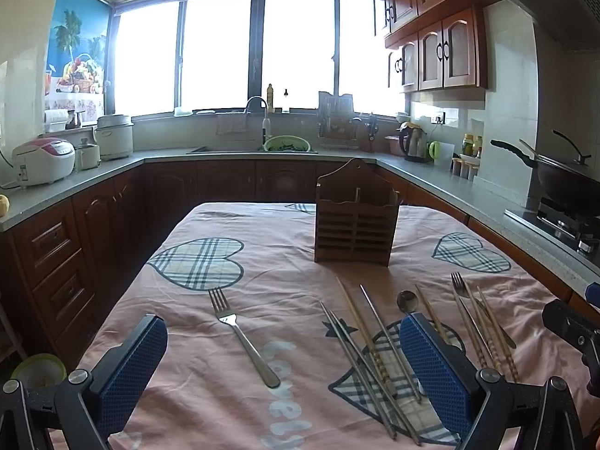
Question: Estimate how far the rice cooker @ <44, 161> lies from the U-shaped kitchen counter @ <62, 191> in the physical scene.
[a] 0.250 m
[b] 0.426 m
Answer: a

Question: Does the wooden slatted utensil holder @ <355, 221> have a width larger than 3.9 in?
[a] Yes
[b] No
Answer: a

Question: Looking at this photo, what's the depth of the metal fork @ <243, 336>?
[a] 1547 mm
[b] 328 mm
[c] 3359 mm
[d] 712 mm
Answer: b

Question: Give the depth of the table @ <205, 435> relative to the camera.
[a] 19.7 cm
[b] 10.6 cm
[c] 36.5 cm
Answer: a

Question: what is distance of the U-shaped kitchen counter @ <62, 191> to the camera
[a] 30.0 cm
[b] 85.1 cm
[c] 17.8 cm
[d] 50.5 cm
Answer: b

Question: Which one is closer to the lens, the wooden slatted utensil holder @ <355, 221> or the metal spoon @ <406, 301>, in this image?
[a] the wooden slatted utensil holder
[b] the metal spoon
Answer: b

